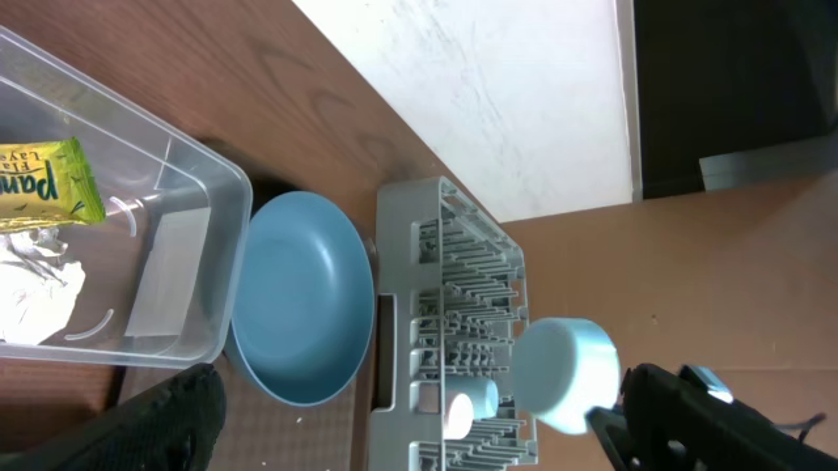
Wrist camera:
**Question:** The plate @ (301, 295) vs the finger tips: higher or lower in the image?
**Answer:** higher

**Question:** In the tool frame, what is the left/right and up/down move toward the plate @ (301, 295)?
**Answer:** left by 13.0 cm and down by 18.7 cm

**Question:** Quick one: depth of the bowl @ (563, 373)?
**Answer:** 40.0 cm

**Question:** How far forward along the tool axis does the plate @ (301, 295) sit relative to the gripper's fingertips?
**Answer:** 31.4 cm

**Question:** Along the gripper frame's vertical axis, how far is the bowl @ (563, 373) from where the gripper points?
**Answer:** down by 22.0 cm

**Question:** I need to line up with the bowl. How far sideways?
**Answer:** right by 13.4 cm

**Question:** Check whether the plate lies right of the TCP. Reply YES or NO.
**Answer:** NO

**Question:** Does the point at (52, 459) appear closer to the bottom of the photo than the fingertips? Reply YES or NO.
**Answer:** YES

